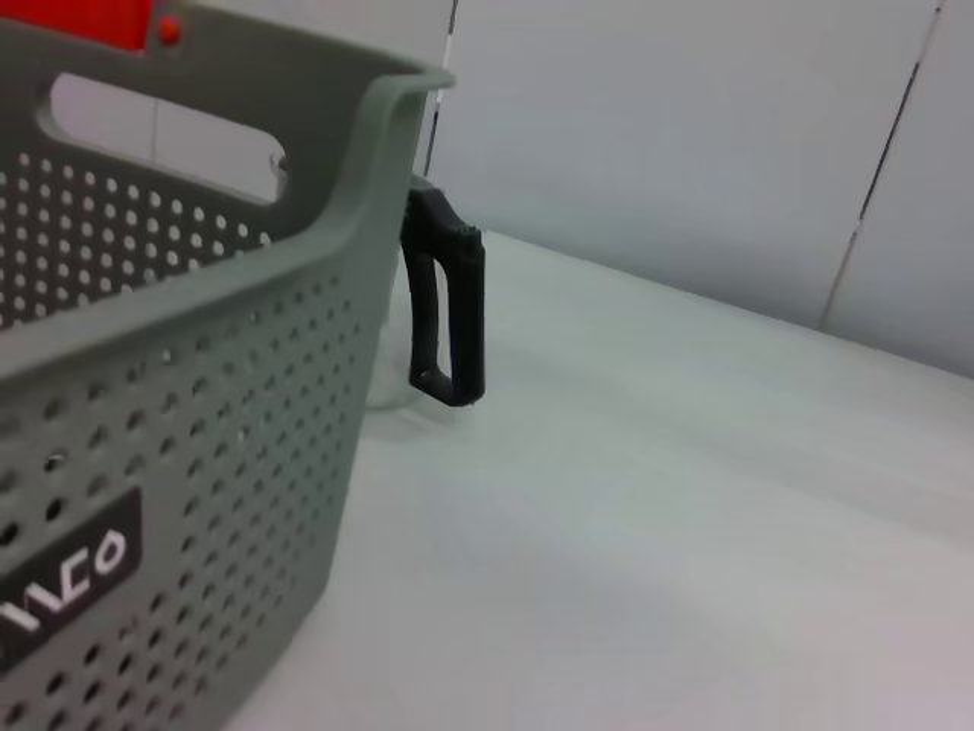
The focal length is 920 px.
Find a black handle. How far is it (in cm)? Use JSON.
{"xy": [434, 232], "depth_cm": 45.1}
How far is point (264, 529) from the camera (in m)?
0.257
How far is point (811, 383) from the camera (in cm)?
68.1
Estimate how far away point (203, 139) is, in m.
0.846
